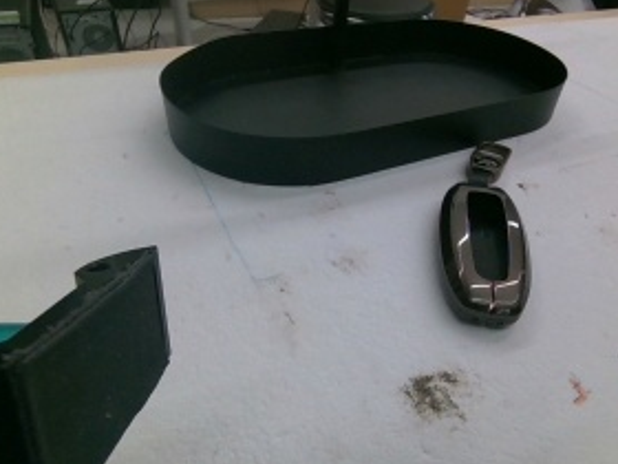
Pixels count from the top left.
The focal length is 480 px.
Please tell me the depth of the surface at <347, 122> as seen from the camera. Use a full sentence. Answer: The surface at <347, 122> has a depth from the camera of 32.7 centimeters.
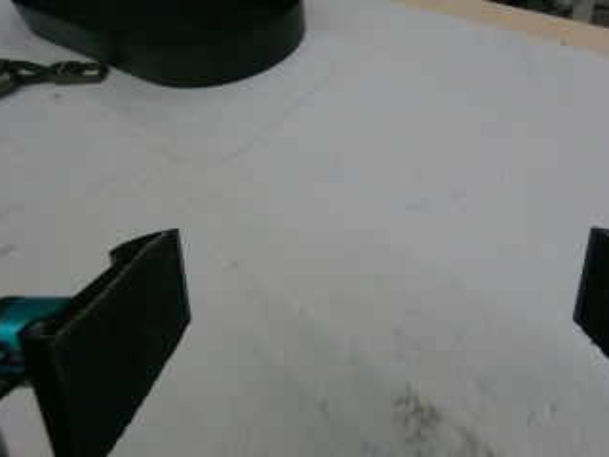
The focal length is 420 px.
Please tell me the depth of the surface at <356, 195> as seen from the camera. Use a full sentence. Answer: The surface at <356, 195> has a depth from the camera of 22.5 centimeters.
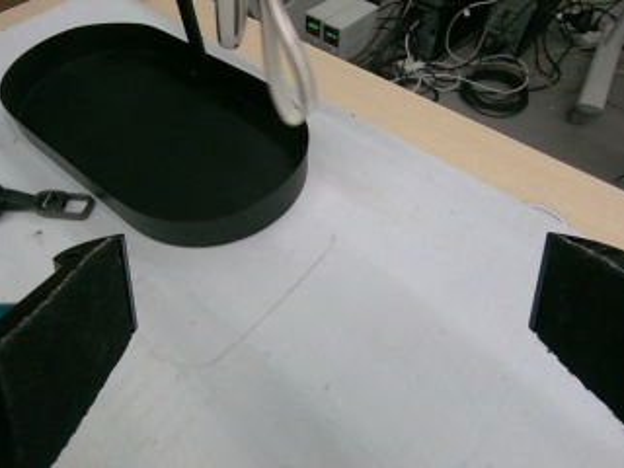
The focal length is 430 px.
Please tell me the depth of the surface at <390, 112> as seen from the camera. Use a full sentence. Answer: The surface at <390, 112> has a depth from the camera of 39.6 centimeters.
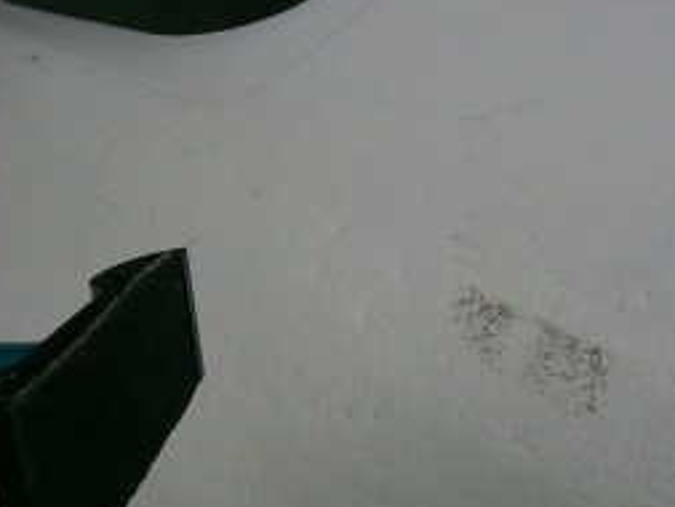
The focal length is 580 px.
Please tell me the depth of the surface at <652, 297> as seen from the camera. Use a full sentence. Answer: The surface at <652, 297> has a depth from the camera of 16.7 centimeters.
